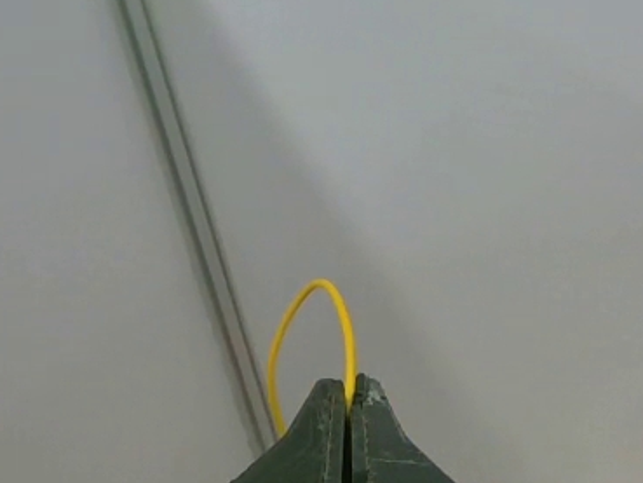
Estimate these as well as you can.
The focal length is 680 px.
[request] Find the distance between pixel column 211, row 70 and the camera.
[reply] 707 mm from the camera.
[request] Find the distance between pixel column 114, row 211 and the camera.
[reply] 658 mm from the camera.
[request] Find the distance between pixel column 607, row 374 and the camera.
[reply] 706 mm from the camera.
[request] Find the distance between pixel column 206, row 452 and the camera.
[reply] 758 mm from the camera.
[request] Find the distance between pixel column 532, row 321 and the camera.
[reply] 707 mm from the camera.
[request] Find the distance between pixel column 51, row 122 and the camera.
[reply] 598 mm from the camera.
